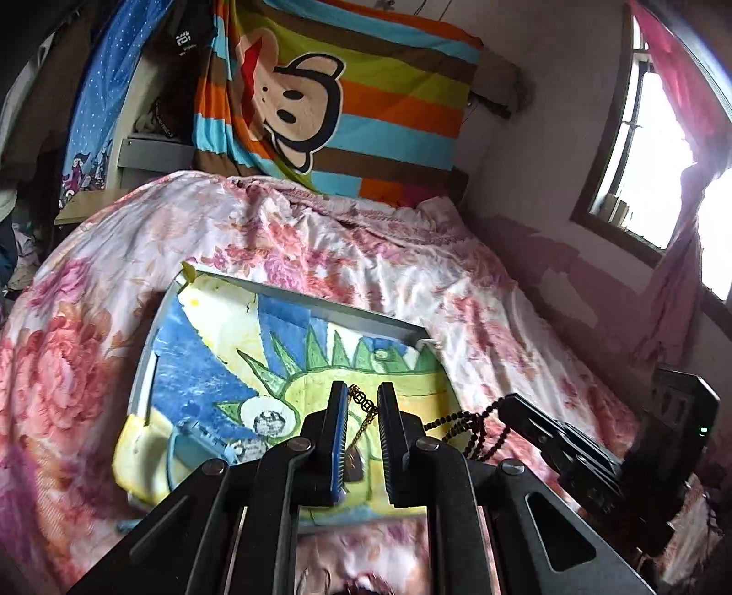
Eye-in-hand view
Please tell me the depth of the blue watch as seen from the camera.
approximately 16.5 cm

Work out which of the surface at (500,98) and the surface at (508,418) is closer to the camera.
the surface at (508,418)

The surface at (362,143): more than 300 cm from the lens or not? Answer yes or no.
no

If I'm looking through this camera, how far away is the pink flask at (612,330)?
pink flask not visible

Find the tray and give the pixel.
(348,316)

